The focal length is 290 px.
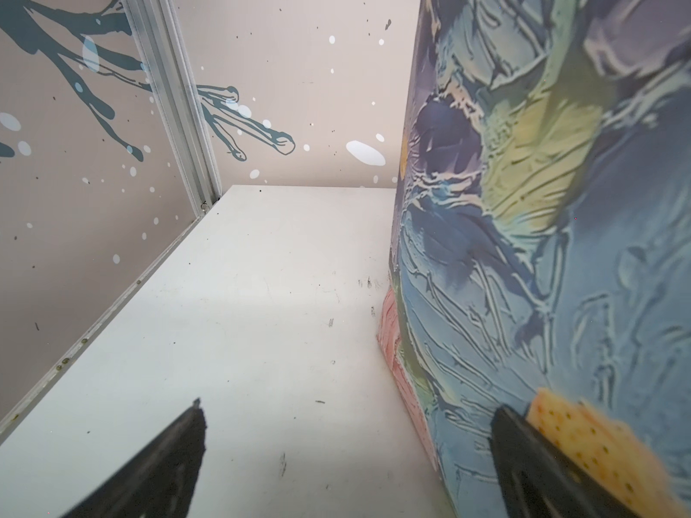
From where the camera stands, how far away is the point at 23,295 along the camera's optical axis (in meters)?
0.263

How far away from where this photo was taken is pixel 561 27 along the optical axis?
0.063 meters

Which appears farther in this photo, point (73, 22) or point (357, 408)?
point (73, 22)

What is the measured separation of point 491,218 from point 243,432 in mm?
195

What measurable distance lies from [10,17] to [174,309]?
267 millimetres

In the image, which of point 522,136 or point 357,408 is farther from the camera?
point 357,408

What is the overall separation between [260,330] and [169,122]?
13.60 inches

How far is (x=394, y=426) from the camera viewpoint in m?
0.195

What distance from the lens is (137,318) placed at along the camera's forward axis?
27.2cm

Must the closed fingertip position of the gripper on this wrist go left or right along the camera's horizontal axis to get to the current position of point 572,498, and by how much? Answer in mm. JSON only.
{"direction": "right", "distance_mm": 49}

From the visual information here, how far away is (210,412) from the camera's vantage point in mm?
205

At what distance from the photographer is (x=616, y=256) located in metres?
0.056

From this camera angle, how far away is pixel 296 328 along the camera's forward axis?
0.848ft

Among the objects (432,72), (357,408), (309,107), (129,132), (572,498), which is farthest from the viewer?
(309,107)

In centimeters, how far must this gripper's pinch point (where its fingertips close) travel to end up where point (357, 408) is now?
12.0

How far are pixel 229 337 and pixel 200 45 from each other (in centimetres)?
38.0

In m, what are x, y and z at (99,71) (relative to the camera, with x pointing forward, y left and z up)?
(0.320, 0.273, 0.195)

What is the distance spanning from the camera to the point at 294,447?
0.187 meters

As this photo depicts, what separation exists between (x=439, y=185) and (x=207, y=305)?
25.2 centimetres

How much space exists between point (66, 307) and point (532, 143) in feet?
1.345

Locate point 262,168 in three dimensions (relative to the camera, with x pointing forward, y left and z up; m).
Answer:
(0.487, 0.139, 0.142)

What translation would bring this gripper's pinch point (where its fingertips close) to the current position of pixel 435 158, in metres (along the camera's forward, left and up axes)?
(0.013, -0.034, 0.084)

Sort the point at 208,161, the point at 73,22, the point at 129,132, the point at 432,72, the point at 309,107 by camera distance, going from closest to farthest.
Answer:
1. the point at 432,72
2. the point at 73,22
3. the point at 129,132
4. the point at 309,107
5. the point at 208,161

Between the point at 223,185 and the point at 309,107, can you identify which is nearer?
the point at 309,107

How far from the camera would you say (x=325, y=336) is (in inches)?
9.90

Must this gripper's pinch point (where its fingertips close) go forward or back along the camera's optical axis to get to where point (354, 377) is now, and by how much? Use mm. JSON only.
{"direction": "forward", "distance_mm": 127}

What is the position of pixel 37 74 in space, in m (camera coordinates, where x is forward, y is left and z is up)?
(0.263, 0.281, 0.157)
